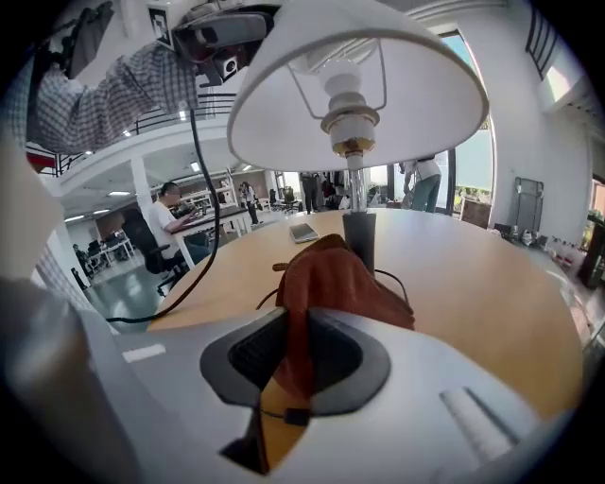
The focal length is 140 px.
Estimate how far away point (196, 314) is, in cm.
20.1
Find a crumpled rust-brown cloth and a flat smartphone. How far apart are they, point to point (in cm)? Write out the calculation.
Crumpled rust-brown cloth: pixel (330, 278), depth ≈ 11.3 cm
Flat smartphone: pixel (304, 232), depth ≈ 49.4 cm
Gap in the image plane ≈ 5.5 cm
Depth gap = 49.4 - 11.3 = 38.1 cm
Straight-line distance = √(gap in the image plane² + depth gap²) = √(5.5² + 38.1²) = 38.5 cm
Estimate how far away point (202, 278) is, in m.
0.310
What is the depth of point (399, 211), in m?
0.597
